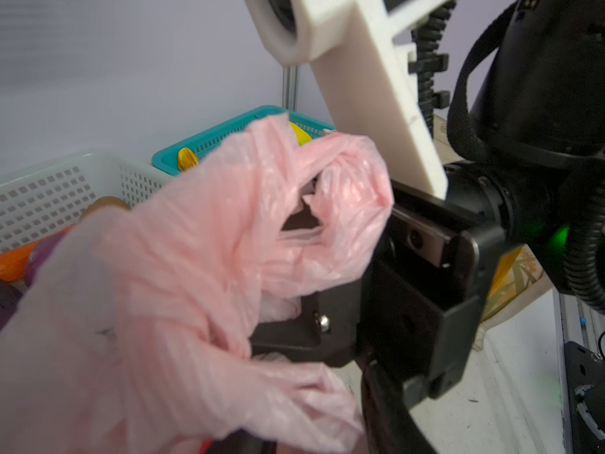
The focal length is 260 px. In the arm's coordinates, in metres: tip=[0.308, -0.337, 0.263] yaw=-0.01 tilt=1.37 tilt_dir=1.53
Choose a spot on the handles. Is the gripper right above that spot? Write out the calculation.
Handles: pixel (356, 184)
Where the gripper would land: (321, 371)
Offset right in the image ≈ 0.000 m
Offset up in the image ≈ 0.016 m
Image right, in the arm's axes = (cos(yaw), sin(yaw)) = (cos(-0.01), sin(-0.01)) = (1.000, -0.010)
Image up, in the arm's axes = (-sin(yaw), cos(yaw)) = (0.010, 1.000)
Move = offset right × image right + offset up × image up = 0.000 × (1.000, -0.010) + 0.016 × (0.010, 1.000) = (0.000, 0.016) m
New position = tip + move = (0.308, -0.337) + (0.000, 0.016) = (0.308, -0.321) m
Distance to move = √(0.000² + 0.016²) = 0.016 m
Lined up (within 0.02 m)? 0.016 < 0.02, so yes
